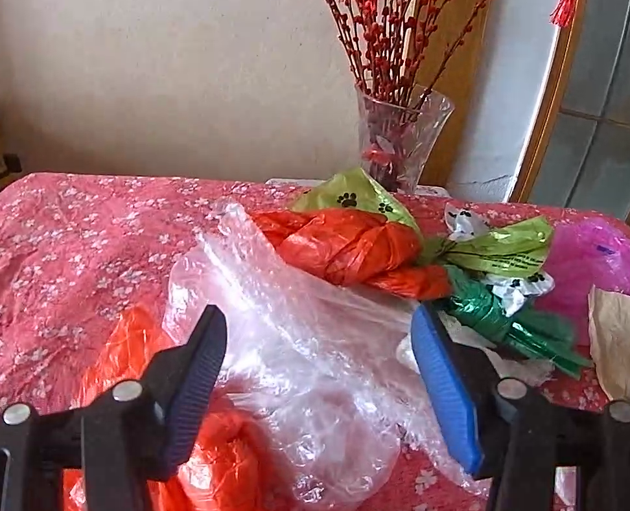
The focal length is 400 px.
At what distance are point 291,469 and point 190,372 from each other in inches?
3.16

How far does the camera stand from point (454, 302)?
223mm

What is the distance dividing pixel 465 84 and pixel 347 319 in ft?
2.458

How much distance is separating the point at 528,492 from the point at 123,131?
948 millimetres

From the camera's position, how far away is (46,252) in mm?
257

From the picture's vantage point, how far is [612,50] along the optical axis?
0.966 meters

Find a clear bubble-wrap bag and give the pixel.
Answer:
(317,364)

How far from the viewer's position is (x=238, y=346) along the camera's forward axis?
17.7cm

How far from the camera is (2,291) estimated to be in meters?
0.219

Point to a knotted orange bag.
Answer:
(356,247)

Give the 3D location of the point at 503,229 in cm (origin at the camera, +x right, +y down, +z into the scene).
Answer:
(12.8, -1.6, 24.9)

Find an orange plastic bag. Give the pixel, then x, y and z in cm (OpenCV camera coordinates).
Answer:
(226, 506), at (-3.3, 9.5, 12.6)

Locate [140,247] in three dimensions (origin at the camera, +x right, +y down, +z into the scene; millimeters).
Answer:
(-128, -4, 272)

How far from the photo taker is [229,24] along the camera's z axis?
0.676 m

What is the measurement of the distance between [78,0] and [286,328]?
0.845 meters

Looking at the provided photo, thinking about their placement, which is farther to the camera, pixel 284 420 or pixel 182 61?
pixel 182 61

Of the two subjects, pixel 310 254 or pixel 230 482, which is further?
pixel 310 254

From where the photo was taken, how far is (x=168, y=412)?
0.239ft

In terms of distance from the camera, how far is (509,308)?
0.203 metres

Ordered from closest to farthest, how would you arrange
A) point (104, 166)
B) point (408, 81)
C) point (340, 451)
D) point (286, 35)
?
point (340, 451)
point (408, 81)
point (286, 35)
point (104, 166)
